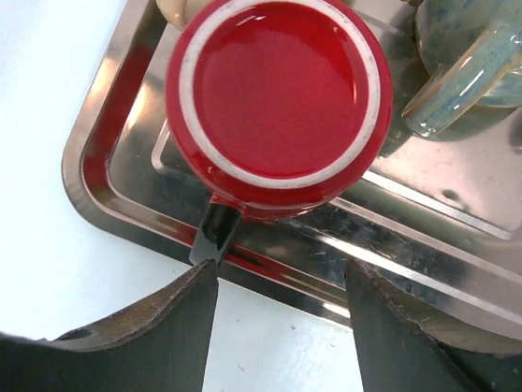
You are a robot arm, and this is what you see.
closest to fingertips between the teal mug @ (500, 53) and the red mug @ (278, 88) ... the red mug
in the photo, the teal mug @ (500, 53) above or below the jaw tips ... above
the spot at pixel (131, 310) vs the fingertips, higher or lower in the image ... lower
